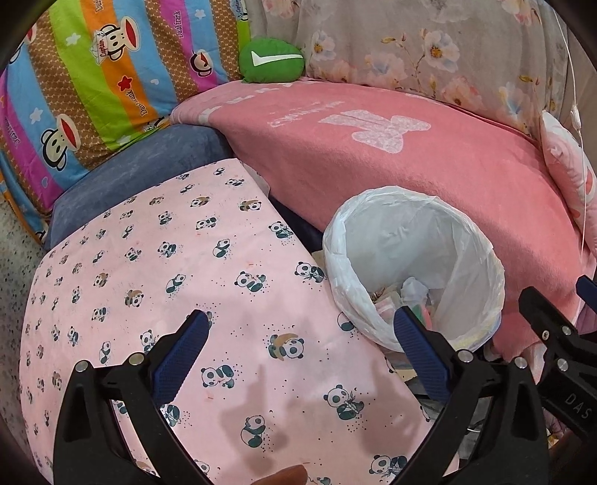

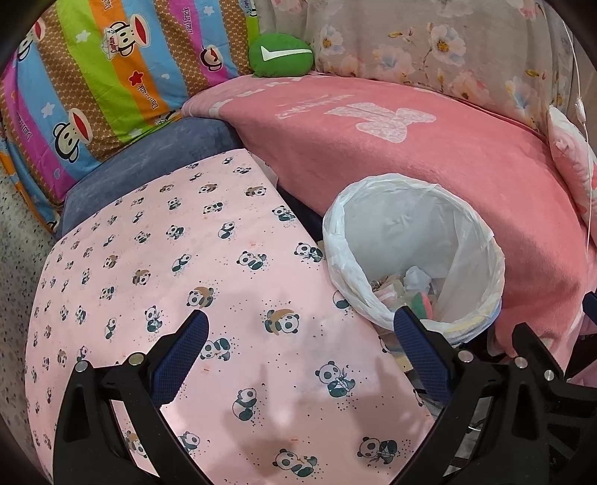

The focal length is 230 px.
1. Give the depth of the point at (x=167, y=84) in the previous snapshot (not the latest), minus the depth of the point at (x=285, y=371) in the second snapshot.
0.535 m
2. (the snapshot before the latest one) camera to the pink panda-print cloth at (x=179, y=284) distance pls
0.266 m
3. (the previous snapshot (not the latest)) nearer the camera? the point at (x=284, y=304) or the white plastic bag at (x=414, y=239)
The point at (x=284, y=304)
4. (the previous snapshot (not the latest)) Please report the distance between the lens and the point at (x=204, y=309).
0.241 m
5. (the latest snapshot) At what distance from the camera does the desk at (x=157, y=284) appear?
0.265 m
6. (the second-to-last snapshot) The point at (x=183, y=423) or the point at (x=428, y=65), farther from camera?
The point at (x=428, y=65)
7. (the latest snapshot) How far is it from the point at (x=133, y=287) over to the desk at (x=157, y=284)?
0.048 m
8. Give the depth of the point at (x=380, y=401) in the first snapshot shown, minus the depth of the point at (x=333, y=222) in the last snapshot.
-0.111 m
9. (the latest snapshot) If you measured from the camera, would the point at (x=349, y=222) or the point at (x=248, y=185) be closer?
The point at (x=349, y=222)
